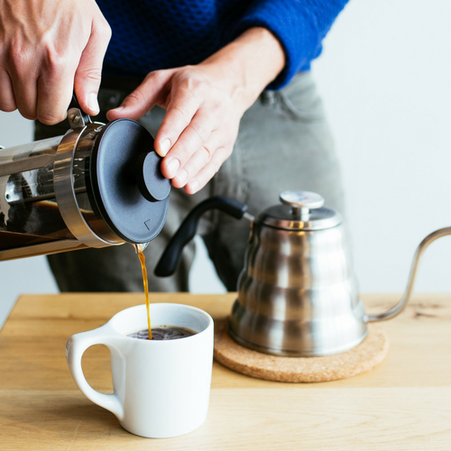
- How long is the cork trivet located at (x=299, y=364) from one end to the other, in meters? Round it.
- 0.16 m
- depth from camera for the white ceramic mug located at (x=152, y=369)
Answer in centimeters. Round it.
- 55 cm
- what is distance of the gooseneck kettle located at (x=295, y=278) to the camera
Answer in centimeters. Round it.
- 68 cm
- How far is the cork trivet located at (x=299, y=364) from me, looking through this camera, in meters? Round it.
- 0.66 m
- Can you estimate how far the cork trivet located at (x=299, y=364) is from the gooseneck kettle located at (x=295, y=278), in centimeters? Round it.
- 8 cm
